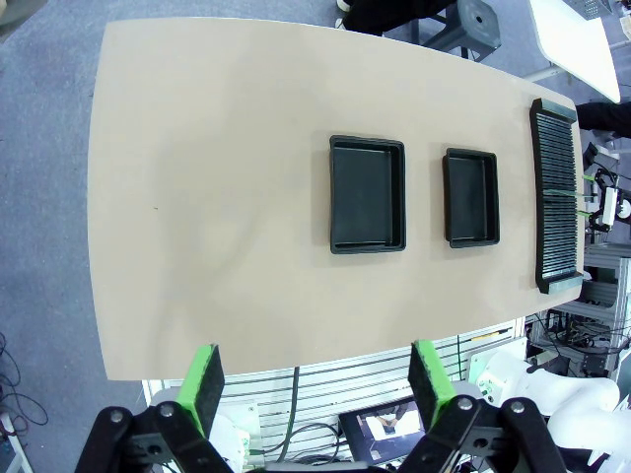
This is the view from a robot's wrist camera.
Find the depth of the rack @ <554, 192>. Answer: roughly 74 cm
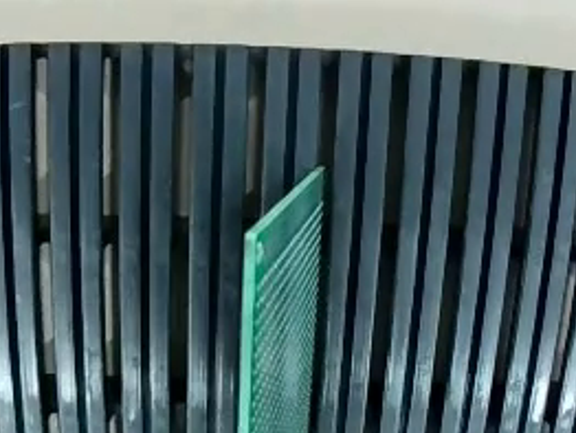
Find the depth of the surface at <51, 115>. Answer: roughly 17 cm
